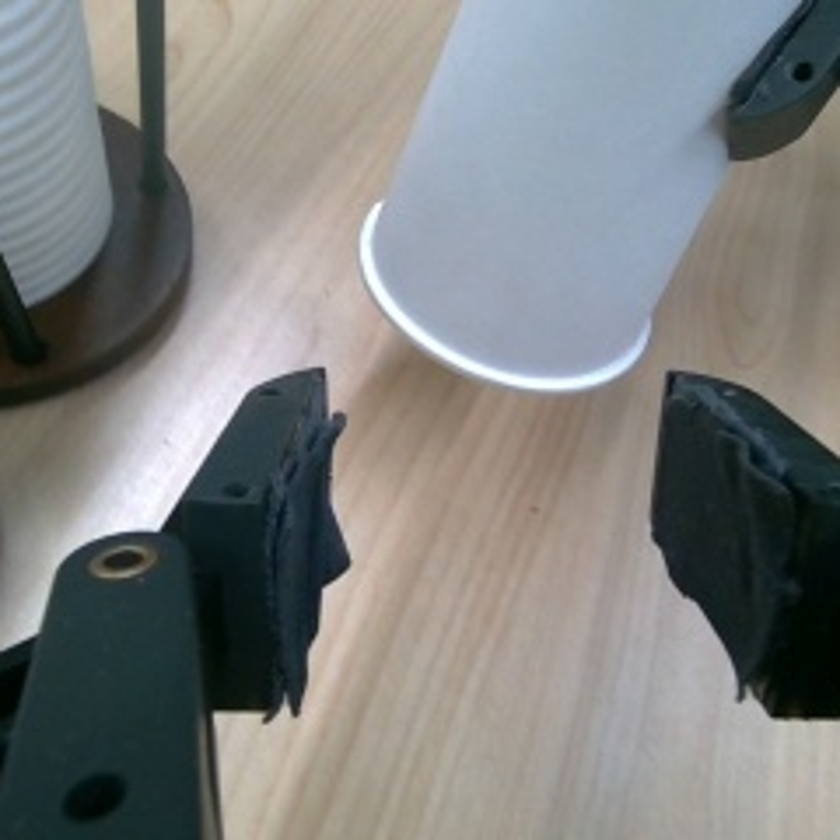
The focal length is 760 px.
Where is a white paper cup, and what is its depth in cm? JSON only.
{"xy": [530, 225], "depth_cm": 15.1}
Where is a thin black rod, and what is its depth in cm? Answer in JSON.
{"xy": [1, 292], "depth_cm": 16.0}
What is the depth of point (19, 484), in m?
0.180
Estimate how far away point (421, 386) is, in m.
0.221
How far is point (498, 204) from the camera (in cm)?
15.1
